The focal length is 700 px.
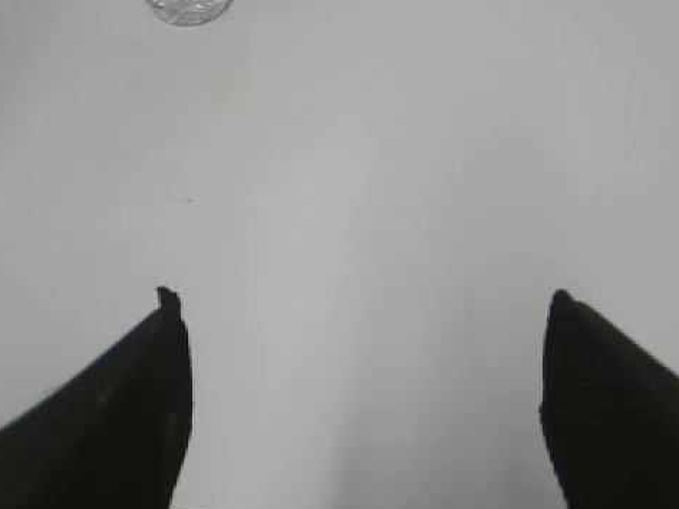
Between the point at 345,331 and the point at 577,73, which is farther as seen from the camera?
the point at 577,73

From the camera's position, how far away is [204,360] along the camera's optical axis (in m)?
0.357

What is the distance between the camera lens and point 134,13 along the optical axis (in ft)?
1.636

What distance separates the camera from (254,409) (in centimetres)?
34.4

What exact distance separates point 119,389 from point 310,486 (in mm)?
246

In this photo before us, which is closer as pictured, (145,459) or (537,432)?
(145,459)

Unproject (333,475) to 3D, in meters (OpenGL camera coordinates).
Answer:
(-0.002, -0.099, -0.327)

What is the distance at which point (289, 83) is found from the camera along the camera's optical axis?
1.505 ft

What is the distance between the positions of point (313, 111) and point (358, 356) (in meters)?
0.170

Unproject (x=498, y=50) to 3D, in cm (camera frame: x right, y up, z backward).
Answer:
(10.9, 14.0, -47.1)

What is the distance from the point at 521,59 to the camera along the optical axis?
0.466 metres

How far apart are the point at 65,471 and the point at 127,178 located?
36.0 centimetres

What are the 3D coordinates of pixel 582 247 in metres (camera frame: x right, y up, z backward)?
(0.134, 0.004, -0.385)

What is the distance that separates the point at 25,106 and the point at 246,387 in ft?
0.796

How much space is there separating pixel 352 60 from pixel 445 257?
165mm

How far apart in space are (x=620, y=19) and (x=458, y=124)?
161mm

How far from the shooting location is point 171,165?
0.424 metres

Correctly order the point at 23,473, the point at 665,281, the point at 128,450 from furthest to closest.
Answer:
1. the point at 665,281
2. the point at 128,450
3. the point at 23,473

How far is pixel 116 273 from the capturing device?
38.6cm

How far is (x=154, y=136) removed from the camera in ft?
1.431

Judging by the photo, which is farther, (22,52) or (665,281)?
(22,52)

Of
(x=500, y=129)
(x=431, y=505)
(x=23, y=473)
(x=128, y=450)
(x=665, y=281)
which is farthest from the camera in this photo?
(x=500, y=129)

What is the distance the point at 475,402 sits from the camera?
342 millimetres
